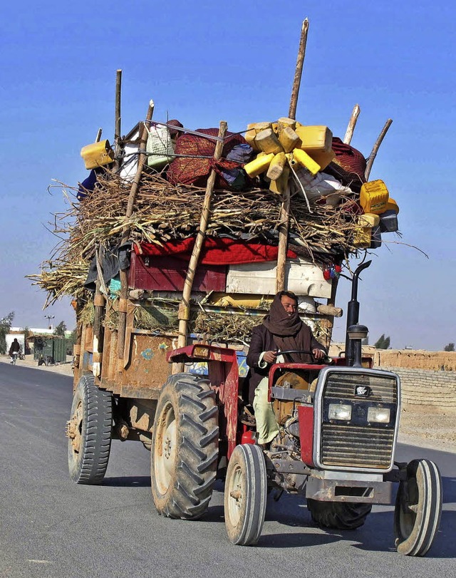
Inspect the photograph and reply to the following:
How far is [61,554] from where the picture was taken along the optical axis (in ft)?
18.7

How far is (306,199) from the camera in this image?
8.76 m

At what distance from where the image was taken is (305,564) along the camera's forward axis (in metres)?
5.86

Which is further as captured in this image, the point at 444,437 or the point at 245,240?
the point at 444,437

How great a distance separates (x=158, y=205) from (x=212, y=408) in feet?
8.97

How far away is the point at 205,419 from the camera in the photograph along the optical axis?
6945 millimetres

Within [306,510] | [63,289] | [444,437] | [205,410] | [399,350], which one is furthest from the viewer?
[399,350]

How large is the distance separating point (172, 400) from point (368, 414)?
1.93 meters

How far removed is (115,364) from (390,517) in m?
3.28

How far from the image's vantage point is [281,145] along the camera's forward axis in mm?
8656

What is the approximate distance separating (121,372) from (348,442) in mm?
3294

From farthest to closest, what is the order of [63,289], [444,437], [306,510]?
1. [444,437]
2. [63,289]
3. [306,510]

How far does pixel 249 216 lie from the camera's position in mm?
8938

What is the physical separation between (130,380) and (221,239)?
177 centimetres

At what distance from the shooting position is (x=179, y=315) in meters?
8.79

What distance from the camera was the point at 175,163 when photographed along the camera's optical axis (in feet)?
30.1

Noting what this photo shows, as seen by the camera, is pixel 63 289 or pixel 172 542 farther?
pixel 63 289

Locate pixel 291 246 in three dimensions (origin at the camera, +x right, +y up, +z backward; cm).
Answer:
(68, 46, -899)

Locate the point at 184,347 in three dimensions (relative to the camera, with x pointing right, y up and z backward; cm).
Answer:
(-40, -54, -771)

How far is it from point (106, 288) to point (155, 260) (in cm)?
102

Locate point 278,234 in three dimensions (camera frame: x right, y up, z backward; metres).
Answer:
(0.54, 0.58, -8.95)

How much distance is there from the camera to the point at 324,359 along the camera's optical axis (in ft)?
24.8

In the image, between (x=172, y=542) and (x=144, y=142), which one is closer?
(x=172, y=542)
